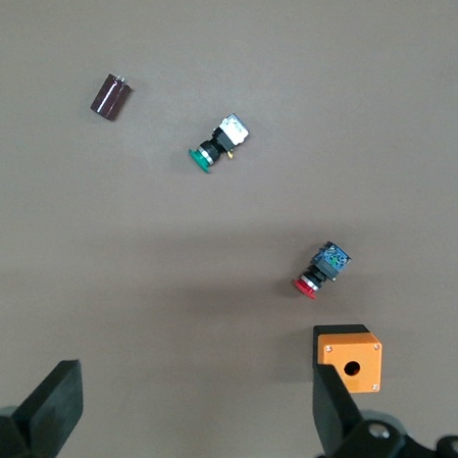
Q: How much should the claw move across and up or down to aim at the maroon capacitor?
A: left by 13.1 cm, up by 18.7 cm
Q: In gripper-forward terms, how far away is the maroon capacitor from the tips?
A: 36.1 cm
